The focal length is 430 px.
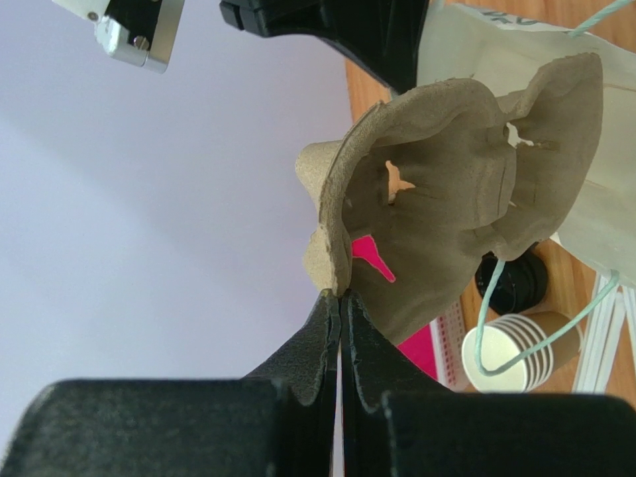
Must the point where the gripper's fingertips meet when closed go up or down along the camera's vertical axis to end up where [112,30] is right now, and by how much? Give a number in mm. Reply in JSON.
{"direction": "up", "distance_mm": 99}

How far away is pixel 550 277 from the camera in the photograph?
21.86 inches

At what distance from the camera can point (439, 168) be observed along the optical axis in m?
0.17

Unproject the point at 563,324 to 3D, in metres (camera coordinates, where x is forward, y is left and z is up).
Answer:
(0.506, -0.301, -0.106)

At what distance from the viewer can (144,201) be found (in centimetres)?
69.6

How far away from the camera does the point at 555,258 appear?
54.5 cm

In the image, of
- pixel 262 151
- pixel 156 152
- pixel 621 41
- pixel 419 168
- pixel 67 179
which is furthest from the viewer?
pixel 262 151

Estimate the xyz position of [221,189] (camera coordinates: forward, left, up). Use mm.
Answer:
(760, 166, 86)

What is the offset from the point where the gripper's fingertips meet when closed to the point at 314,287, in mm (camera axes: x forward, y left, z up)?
(684, 14, -74)

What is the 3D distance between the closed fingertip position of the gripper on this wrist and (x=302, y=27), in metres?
0.13

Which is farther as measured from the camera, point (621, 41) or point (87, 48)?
point (87, 48)

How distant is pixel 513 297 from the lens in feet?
1.77

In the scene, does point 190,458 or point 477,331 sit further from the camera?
point 477,331

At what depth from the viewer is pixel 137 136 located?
69.9 cm

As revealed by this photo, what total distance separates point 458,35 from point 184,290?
589 millimetres

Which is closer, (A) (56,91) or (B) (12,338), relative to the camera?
(B) (12,338)

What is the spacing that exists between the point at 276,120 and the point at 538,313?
1.849 ft

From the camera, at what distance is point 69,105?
65.7 centimetres

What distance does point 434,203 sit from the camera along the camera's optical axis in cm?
17.6

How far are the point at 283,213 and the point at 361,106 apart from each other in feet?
0.91

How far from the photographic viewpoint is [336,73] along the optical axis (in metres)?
0.90

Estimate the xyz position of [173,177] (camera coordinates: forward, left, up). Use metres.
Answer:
(0.721, 0.235, 0.100)

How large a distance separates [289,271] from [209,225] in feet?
0.56

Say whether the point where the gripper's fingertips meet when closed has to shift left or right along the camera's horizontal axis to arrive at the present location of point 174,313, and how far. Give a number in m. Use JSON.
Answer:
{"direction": "left", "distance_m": 0.238}

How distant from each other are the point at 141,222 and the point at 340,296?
62.8 cm

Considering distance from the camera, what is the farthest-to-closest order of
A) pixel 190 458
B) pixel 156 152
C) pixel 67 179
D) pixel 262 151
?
pixel 262 151 > pixel 156 152 > pixel 67 179 > pixel 190 458

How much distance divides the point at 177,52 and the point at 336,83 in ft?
1.05
